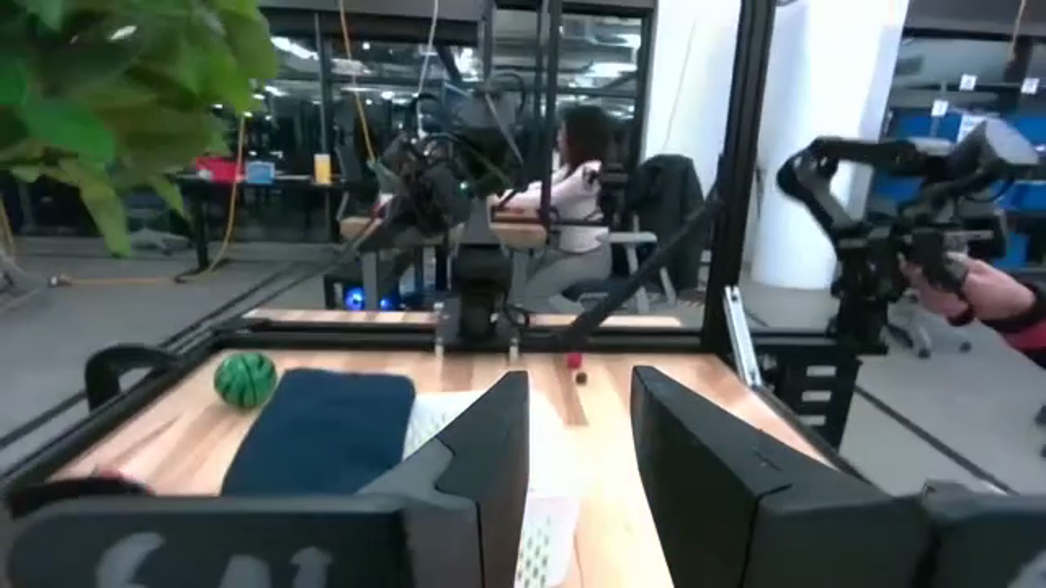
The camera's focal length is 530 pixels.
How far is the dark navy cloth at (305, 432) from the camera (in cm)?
36.9
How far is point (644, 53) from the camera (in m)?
4.276
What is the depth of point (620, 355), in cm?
80.6
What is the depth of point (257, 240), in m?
4.641
